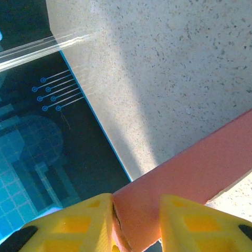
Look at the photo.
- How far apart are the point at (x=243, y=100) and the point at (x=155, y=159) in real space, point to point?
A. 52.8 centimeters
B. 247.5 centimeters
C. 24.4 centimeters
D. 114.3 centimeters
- C.
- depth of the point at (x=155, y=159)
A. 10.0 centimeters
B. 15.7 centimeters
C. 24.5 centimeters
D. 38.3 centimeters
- D.
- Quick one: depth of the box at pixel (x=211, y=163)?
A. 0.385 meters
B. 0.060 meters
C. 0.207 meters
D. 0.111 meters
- D.
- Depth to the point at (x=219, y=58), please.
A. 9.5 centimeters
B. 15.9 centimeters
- B.
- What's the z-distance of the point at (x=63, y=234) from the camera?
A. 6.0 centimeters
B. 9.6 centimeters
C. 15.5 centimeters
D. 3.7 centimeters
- A.
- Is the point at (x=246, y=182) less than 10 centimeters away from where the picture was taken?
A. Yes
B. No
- B.
